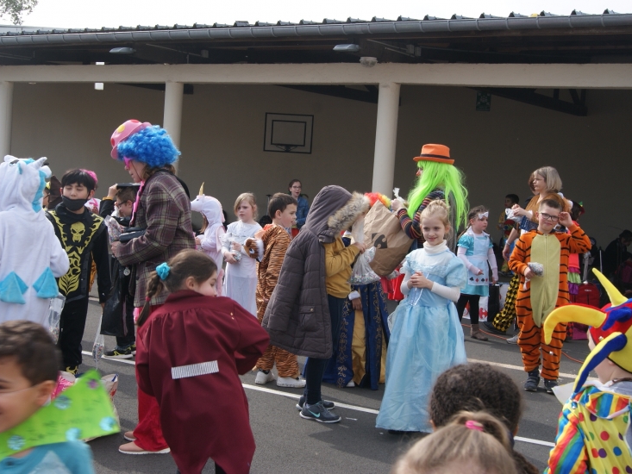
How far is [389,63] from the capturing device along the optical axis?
34.2 ft

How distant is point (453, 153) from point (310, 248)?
39.8ft

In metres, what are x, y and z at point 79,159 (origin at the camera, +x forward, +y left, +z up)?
(18.67, 6.23, 2.06)

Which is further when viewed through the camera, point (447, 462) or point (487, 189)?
point (487, 189)

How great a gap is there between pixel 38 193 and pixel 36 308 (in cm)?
66

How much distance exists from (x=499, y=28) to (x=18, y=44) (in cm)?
823

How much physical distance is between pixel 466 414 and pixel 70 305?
3615 mm

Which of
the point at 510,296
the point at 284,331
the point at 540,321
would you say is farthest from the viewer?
the point at 510,296

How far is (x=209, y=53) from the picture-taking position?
1221cm

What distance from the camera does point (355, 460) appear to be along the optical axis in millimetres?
4346

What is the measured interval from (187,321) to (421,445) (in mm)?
1912

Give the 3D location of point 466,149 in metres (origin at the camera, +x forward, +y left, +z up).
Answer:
(16.23, -3.40, 1.97)

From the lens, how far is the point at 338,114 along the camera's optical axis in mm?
17245

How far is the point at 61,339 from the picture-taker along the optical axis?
15.8ft

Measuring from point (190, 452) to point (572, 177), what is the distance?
1391cm

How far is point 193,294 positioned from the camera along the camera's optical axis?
3315 mm

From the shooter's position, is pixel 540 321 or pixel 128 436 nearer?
pixel 128 436

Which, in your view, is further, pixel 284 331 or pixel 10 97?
pixel 10 97

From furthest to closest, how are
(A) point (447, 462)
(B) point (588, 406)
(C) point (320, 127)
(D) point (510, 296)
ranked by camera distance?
(C) point (320, 127), (D) point (510, 296), (B) point (588, 406), (A) point (447, 462)

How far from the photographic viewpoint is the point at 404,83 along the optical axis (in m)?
10.4

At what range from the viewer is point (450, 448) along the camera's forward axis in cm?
147

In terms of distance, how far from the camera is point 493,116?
52.6ft

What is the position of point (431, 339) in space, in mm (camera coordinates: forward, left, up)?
(4600, -738, -654)
